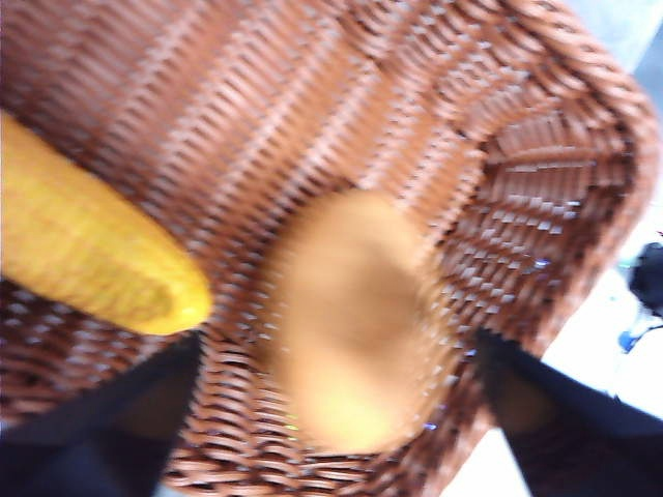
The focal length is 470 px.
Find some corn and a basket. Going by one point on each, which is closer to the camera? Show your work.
Corn: pixel (93, 237), depth ≈ 15.9 cm
Basket: pixel (517, 155), depth ≈ 23.1 cm
Compare the depths: 15.9 < 23.1
Closer to the camera: corn
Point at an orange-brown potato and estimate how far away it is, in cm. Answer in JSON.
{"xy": [357, 321], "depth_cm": 19.7}
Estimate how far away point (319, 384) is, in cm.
19.0
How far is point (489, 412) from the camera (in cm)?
11.2
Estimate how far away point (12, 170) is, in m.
0.149
